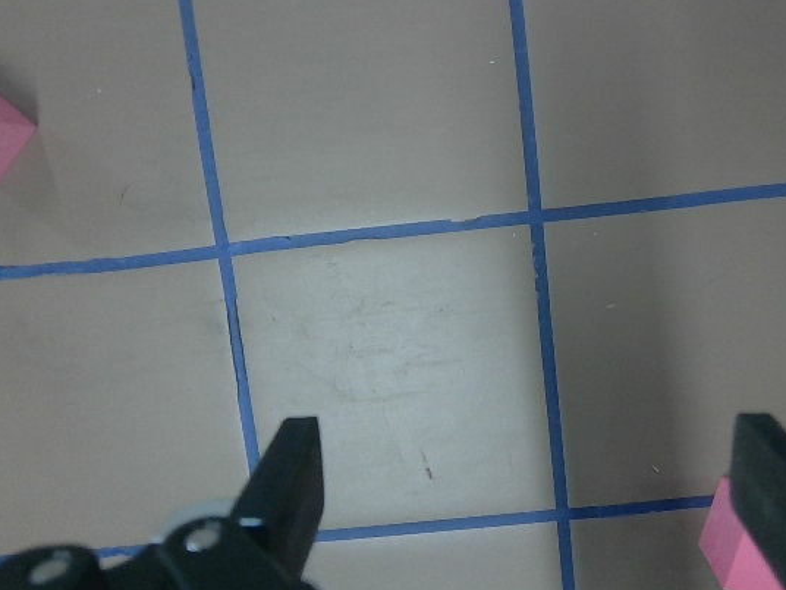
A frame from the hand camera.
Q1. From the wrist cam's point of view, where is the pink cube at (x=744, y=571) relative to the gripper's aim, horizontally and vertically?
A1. The move is 17.1 centimetres right and 24.2 centimetres down.

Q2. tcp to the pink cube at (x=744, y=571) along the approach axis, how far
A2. 28.4 centimetres or so.

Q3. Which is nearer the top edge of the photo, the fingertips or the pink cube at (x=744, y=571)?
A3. The fingertips are closer to the top edge than the pink cube at (x=744, y=571).

